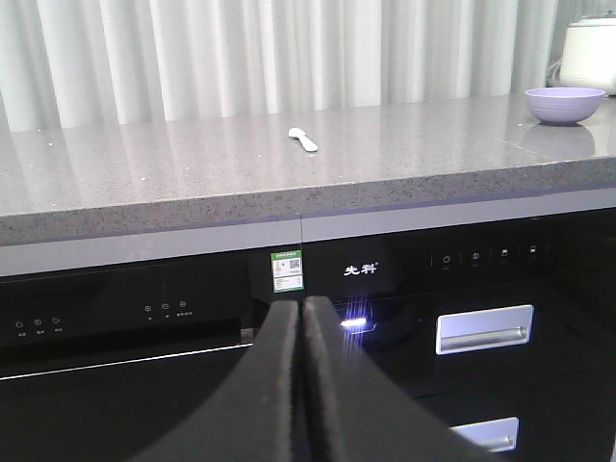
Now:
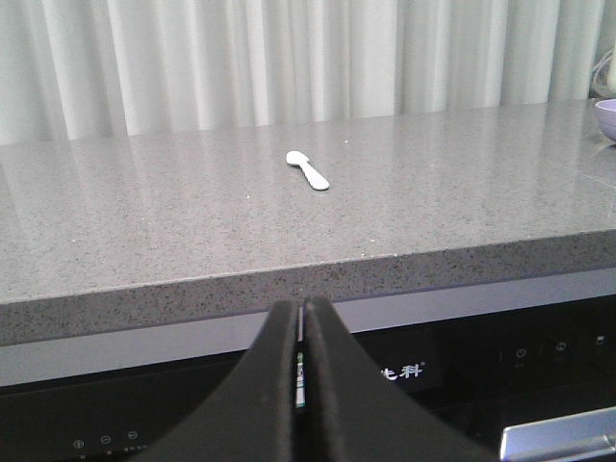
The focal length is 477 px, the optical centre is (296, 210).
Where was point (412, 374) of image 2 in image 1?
[369, 271]
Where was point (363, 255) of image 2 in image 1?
[332, 183]
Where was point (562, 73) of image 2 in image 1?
[524, 71]
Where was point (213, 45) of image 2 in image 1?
[233, 49]
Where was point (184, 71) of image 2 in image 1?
[210, 70]
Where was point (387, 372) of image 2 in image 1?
[352, 268]
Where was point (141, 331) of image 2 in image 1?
[190, 229]
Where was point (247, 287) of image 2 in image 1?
[258, 201]
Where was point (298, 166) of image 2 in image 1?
[297, 138]
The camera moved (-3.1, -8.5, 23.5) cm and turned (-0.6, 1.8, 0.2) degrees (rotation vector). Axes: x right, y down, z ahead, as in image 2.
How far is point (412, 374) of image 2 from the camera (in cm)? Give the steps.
Same point in image 1: (369, 271)
Lens distortion: small
With the camera's turn undone = (369, 271) rotated by (0.6, -1.8, -0.2) degrees = (354, 265)
Disparity in y = 265 − 374 = -109 px
Pixels from centre = 265 − 210 = 55 px
Depth = (focal length × move down − pixels from centre × move ahead) / disparity = (477 × (-8.5) − 55 × 23.5) / (-109) = (-4054.5 − 1292.5) / (-109) = -5347 / (-109) = 49.1 cm
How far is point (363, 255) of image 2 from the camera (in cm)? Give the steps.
Same point in image 1: (332, 183)
Lens distortion: small
With the camera's turn undone = (332, 183) rotated by (0.6, -1.8, -0.2) degrees = (317, 178)
Disparity in y = 178 − 255 = -77 px
Pixels from centre = 178 − 210 = -32 px
Depth = (focal length × move down − pixels from centre × move ahead) / disparity = (477 × (-8.5) − (-32) × 23.5) / (-77) = (-4054.5 − (-752)) / (-77) = -3302.5 / (-77) = 42.9 cm
